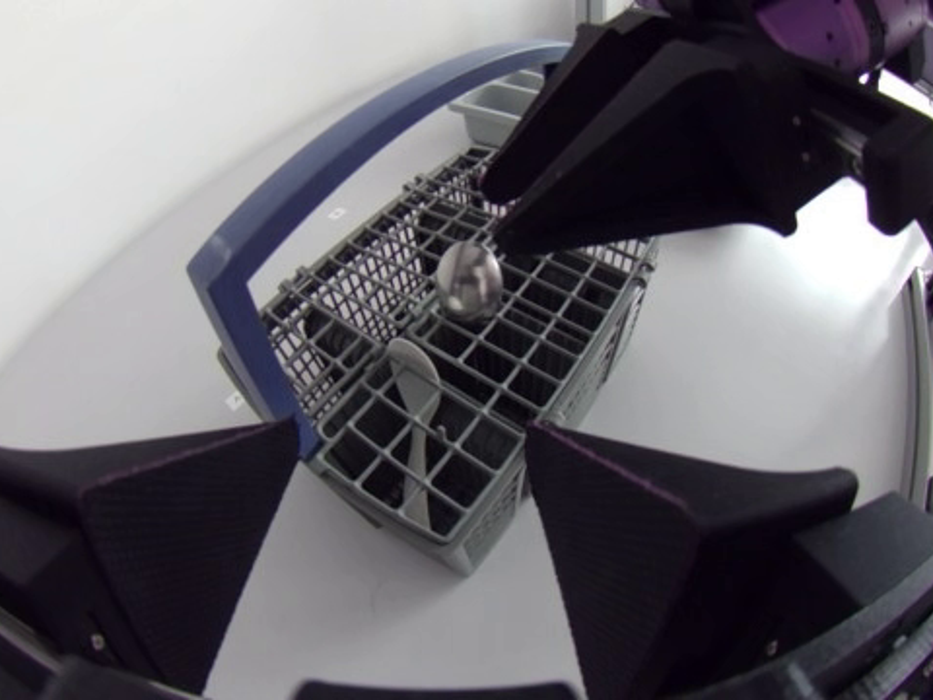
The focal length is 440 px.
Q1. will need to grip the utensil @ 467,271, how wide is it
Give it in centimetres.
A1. roughly 2.8 cm

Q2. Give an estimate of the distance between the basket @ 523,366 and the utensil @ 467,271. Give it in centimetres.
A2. Roughly 4.5 cm.

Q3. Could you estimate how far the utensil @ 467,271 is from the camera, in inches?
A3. It's 7.1 in away.

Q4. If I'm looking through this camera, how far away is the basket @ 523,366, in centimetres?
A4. Estimated at 17.3 cm.

